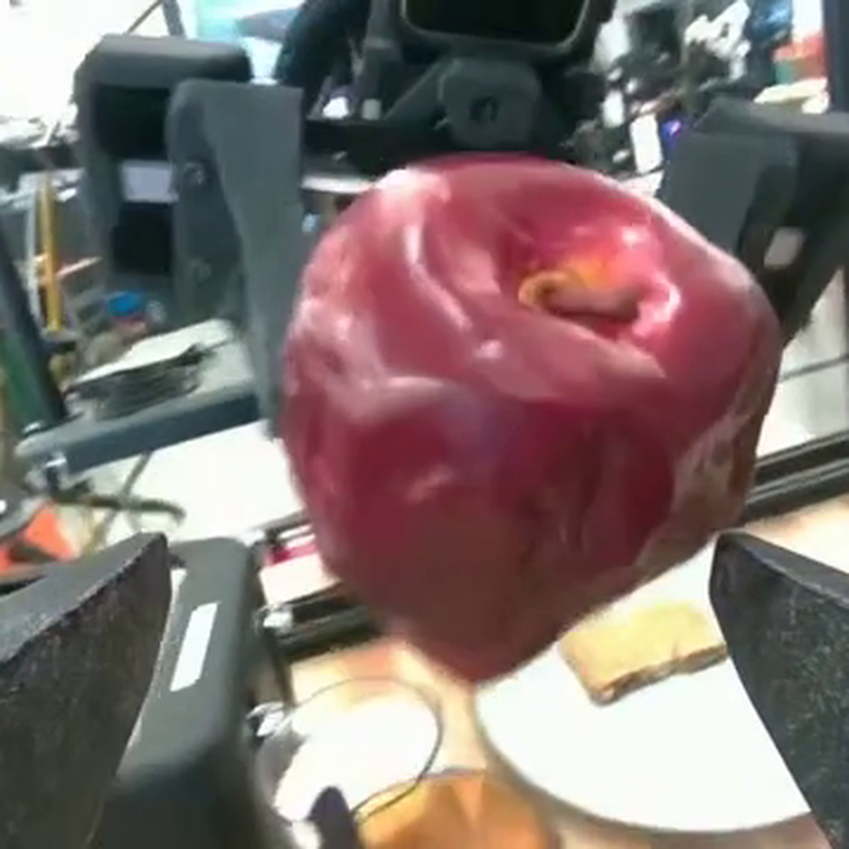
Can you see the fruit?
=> Yep.
